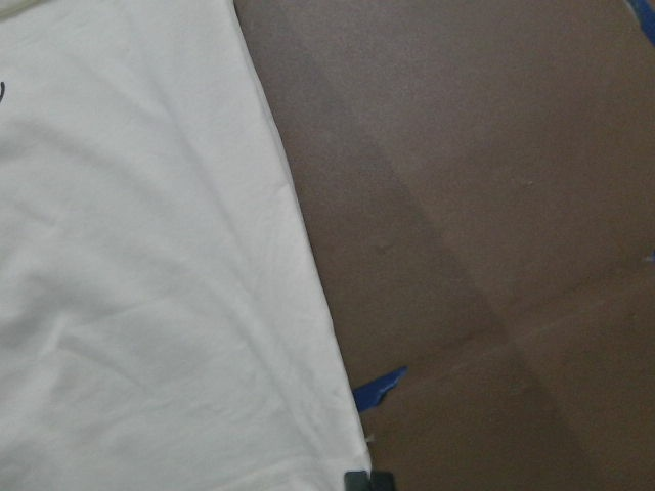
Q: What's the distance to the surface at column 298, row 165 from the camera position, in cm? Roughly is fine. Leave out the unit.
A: 24
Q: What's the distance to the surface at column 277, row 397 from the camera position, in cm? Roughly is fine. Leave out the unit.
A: 22
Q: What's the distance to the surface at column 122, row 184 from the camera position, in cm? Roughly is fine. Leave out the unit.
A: 25
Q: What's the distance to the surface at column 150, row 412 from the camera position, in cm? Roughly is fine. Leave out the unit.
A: 22
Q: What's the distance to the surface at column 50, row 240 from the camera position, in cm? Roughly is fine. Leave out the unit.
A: 25
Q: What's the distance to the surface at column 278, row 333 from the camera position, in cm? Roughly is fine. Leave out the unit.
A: 22
